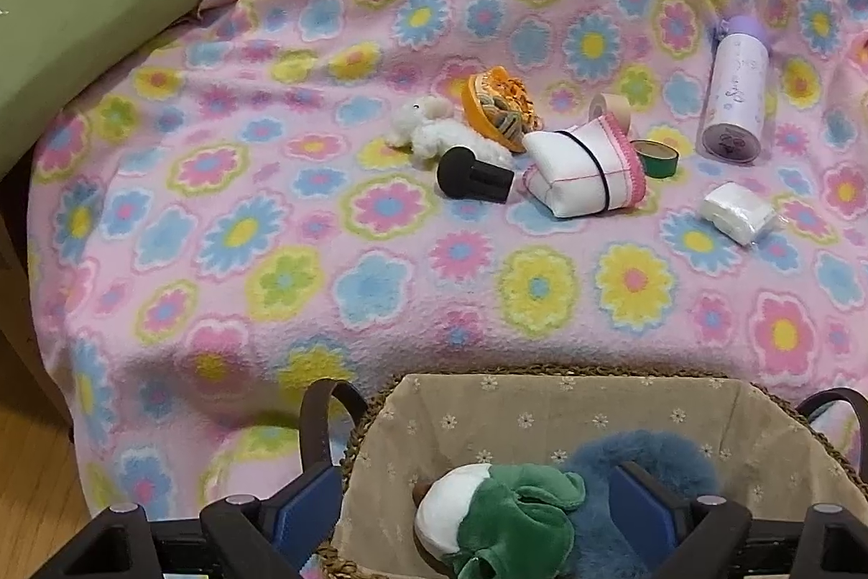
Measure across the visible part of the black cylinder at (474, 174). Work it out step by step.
Real size ≈ 5.7 cm
Opposite edges: (437, 171), (514, 178)
Apparent size = √((514 - 437)² + (178 - 171)²) = 77 px
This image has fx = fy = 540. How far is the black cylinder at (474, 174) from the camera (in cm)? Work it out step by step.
Distance = focal length × real size / apparent size = 540 × 5.7 / 77 = 40.0 cm
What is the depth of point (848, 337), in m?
0.324
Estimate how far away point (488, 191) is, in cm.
38.5
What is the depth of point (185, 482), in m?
0.308
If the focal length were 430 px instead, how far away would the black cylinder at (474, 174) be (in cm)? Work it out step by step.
Distance = focal length × real size / apparent size = 430 × 5.7 / 77 = 31.8 cm
